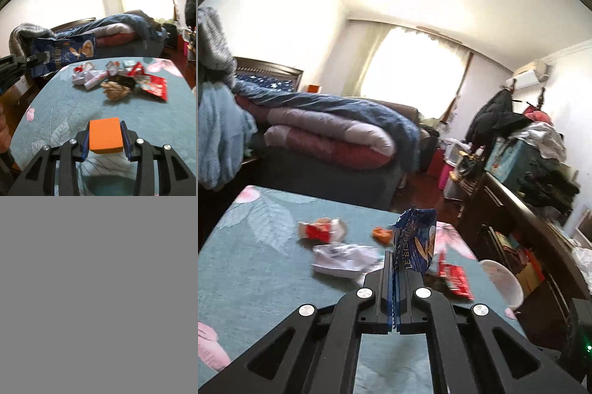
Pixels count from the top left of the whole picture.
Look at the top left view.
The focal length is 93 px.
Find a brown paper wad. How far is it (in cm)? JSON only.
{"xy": [116, 90], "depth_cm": 20.1}
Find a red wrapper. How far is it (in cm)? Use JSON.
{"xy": [156, 86], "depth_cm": 21.3}
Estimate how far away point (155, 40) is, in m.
0.785
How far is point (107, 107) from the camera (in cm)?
20.8
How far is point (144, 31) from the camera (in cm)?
42.8
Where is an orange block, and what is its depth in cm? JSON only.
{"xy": [106, 135], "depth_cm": 9.1}
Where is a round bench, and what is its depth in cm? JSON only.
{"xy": [137, 114], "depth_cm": 17.8}
